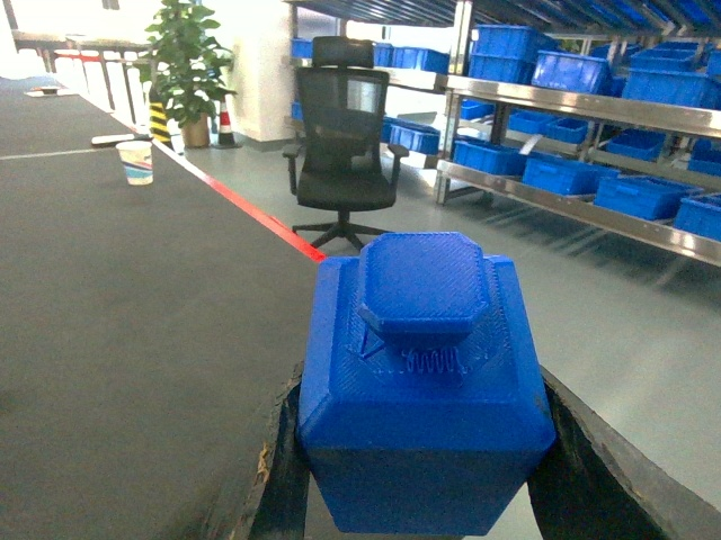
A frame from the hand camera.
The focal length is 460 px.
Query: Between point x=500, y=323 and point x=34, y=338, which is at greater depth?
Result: Point x=34, y=338
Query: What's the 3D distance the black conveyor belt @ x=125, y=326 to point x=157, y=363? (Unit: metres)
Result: 0.096m
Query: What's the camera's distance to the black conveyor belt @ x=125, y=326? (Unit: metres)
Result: 0.561m
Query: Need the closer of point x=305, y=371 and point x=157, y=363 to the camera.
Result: Point x=305, y=371
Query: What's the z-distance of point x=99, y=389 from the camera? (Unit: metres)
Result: 0.460m
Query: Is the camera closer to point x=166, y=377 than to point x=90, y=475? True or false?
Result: False
